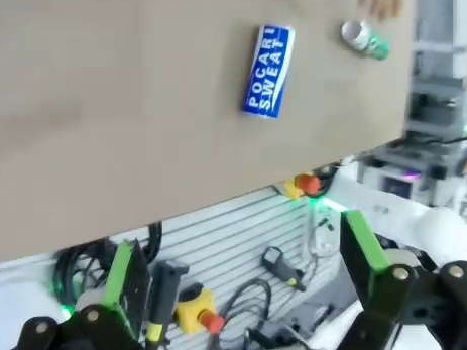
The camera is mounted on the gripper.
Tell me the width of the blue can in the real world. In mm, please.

approx. 50mm

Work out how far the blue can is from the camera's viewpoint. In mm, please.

approx. 499mm

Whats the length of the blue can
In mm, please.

approx. 130mm

